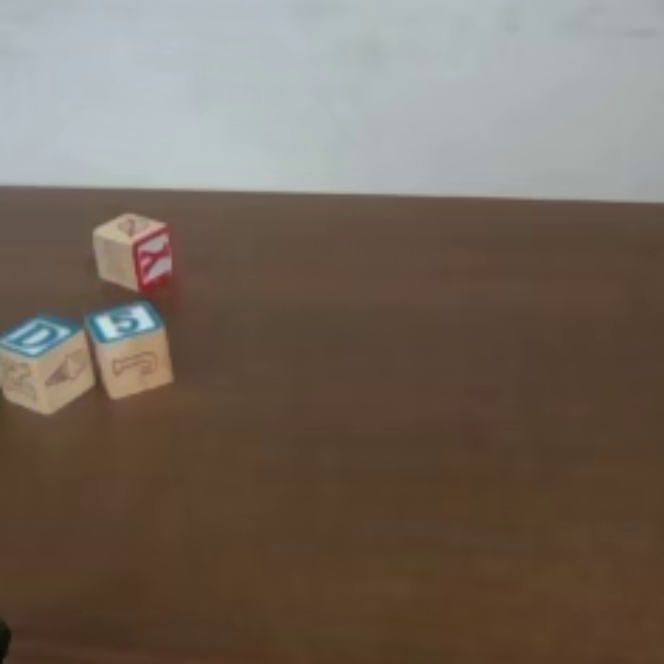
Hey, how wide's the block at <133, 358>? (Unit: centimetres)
roughly 3.1 centimetres
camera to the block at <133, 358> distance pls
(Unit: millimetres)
roughly 419 millimetres
